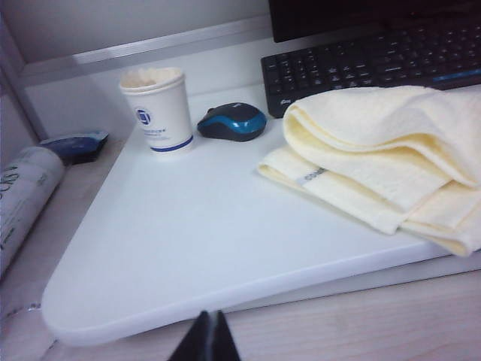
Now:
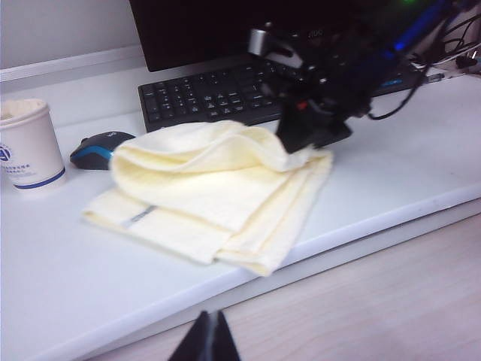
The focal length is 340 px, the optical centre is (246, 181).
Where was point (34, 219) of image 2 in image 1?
[167, 179]
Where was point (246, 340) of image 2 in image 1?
[369, 331]
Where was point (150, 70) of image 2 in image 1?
[276, 40]
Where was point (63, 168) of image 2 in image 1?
[191, 135]
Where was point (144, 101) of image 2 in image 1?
[266, 74]
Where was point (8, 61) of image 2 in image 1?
[147, 33]
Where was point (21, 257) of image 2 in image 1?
[157, 213]
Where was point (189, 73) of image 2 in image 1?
[311, 44]
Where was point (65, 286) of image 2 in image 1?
[195, 244]
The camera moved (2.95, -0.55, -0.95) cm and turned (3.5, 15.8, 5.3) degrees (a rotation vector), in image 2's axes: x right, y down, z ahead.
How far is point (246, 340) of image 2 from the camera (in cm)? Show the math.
Match in image 1: (369, 331)
Lens distortion: small
With the camera's turn undone = (369, 331) rotated by (-3.5, -15.8, -5.3) degrees = (286, 339)
Parallax in x = 286 - 246 = 40 px
Pixels from centre = 286 - 246 = 40 px
Depth = (focal length * move right - pixels from centre * move ahead) / parallax = (340 * 2.95 - 40 * (-0.95)) / 40 = (1003 - (-38)) / 40 = 1041 / 40 = 26.0 cm
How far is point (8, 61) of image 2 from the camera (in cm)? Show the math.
Match in image 1: (147, 33)
Lens distortion: small
With the camera's turn undone = (147, 33) rotated by (-3.5, -15.8, -5.3) degrees = (23, 54)
Parallax in x = 23 - 8 = 15 px
Pixels from centre = 23 - 246 = -223 px
Depth = (focal length * move right - pixels from centre * move ahead) / parallax = (340 * 2.95 - (-223) * (-0.95)) / 15 = (1003 - 211.85) / 15 = 791.15 / 15 = 52.7 cm
